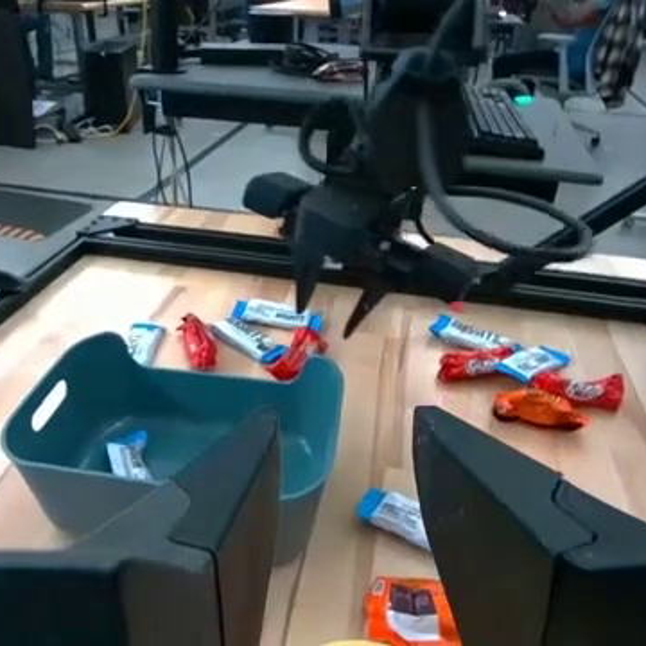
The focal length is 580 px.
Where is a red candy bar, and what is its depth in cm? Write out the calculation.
Location: (600, 393)
Edges: (542, 390), (623, 392)
Size in the image = √((623 - 542)² + (392 - 390)²) = 81 px
Physical size ≈ 7.1 cm
Distance from the camera = focal length · physical size / size in the image = 580 · 7.1 / 81 = 50.8 cm
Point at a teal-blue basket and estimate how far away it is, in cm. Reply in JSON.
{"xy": [101, 397], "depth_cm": 44.8}
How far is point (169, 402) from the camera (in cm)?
46.2
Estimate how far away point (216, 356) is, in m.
0.558
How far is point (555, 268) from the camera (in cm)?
70.1
